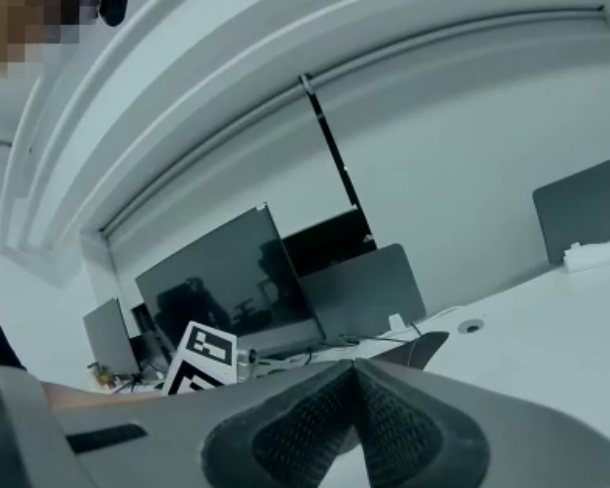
From the camera's point of view, which is nearer: point (x=263, y=266) or point (x=231, y=115)? Point (x=263, y=266).
What is the depth value of point (x=187, y=237) (centimetres)? About 126.8 cm.
How much further away from here is point (x=340, y=66) than point (x=326, y=277) (centimetres)? About 16.2 cm.
